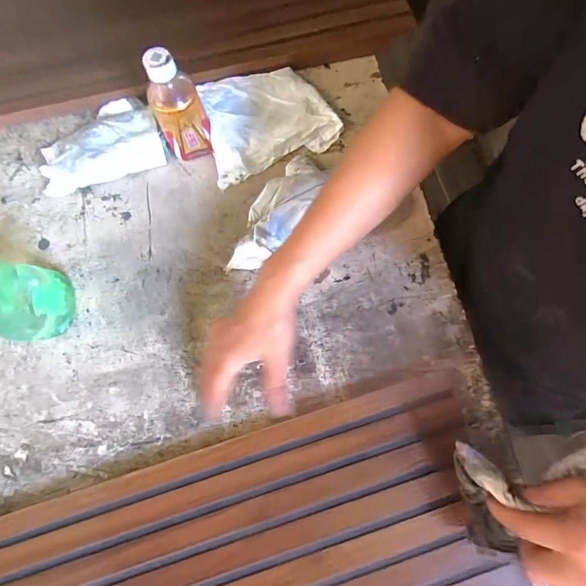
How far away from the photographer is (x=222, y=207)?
18.16 inches

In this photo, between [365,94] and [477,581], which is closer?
[477,581]

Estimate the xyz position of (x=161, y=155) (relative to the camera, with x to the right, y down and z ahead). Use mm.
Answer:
(-183, -191, 482)

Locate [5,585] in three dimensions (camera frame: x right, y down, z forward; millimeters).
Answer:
(-287, 292, 346)

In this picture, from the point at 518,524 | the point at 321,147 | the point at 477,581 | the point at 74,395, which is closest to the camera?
the point at 518,524

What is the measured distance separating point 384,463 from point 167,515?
0.756 ft

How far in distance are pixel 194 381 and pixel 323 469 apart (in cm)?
17.2

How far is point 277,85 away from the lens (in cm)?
49.3

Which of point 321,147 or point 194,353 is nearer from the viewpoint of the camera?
point 194,353

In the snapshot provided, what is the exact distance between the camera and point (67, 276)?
432mm

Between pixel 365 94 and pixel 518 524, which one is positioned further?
pixel 365 94

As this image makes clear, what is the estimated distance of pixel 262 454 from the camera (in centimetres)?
36.9

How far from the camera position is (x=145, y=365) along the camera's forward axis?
1.349 ft

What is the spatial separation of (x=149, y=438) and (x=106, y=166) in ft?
1.15

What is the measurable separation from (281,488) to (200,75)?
1.780 ft

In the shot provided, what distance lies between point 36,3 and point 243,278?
0.60 metres

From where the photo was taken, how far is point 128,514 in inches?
14.15

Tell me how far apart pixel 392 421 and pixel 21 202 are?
0.56 meters

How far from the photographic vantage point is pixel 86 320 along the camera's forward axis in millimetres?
429

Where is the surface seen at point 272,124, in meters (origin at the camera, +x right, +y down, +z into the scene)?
(-0.028, -0.231, 0.477)

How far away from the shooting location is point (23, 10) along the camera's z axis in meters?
0.57

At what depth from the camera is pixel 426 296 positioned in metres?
0.42

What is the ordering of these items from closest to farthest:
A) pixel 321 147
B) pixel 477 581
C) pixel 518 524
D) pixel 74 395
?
pixel 518 524 < pixel 477 581 < pixel 74 395 < pixel 321 147
